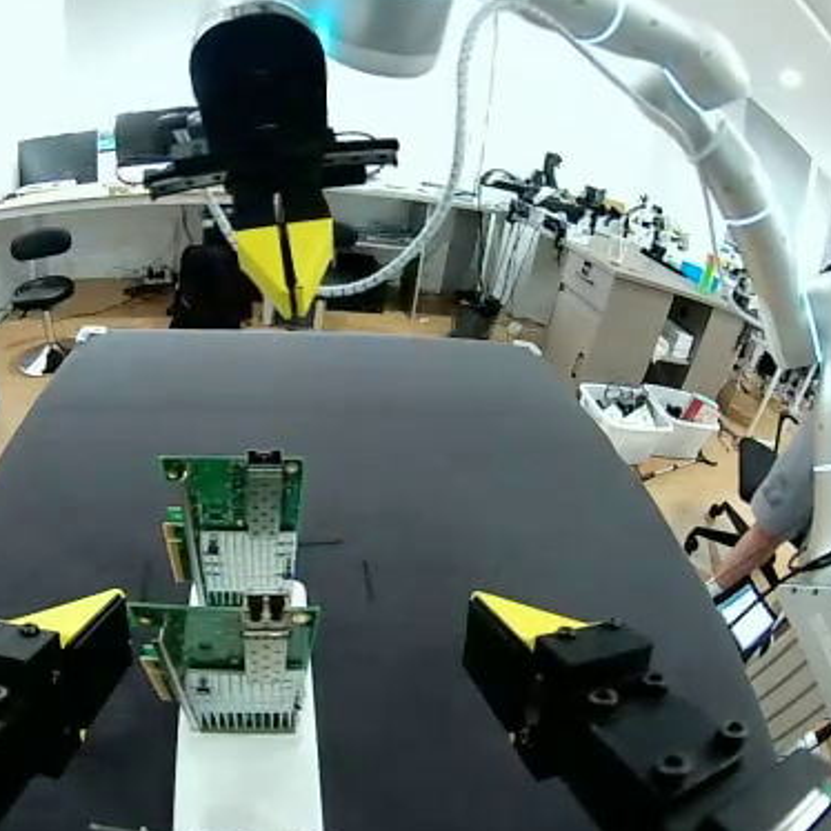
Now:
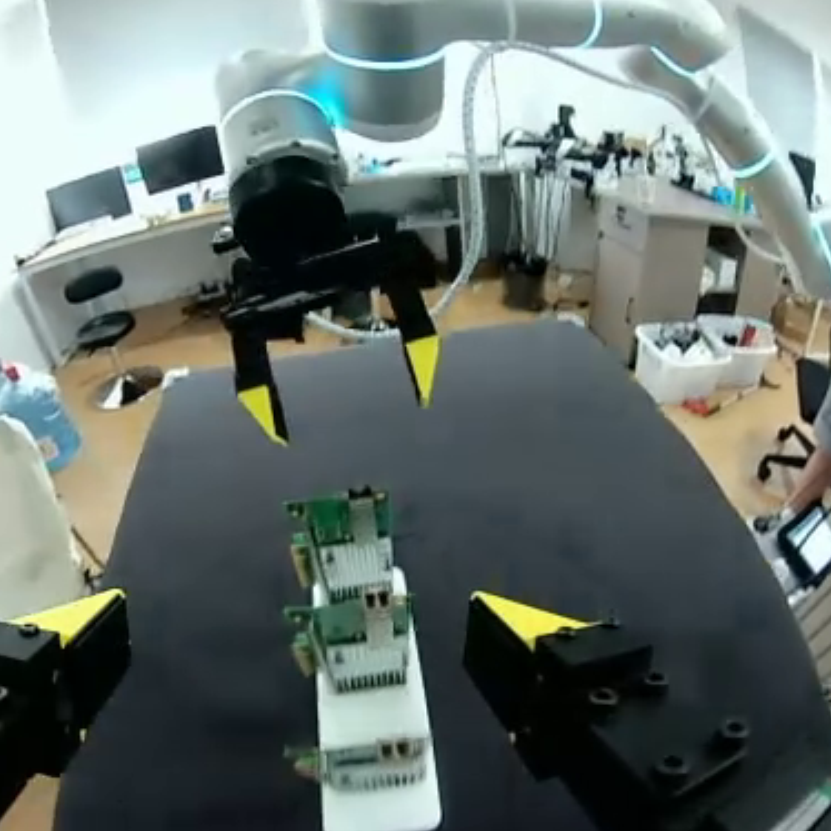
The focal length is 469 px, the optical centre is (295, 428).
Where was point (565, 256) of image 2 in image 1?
[520, 304]
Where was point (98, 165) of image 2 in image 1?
[76, 127]
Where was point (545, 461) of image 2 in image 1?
[490, 482]
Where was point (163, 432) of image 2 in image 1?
[66, 383]
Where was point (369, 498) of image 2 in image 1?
[277, 467]
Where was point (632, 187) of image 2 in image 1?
[603, 246]
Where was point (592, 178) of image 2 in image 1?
[564, 230]
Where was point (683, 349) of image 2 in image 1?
[624, 412]
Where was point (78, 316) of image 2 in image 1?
[20, 275]
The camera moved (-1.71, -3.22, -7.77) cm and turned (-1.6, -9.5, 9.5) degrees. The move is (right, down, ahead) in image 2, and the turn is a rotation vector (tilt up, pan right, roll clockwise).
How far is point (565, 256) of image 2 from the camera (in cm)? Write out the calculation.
Same point in image 1: (520, 304)
Lens distortion: too large to triangulate
Estimated depth ≈ 238.7 cm
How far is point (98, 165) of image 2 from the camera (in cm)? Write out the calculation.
Same point in image 1: (76, 127)
Lens distortion: too large to triangulate
Estimated depth ≈ 260.2 cm
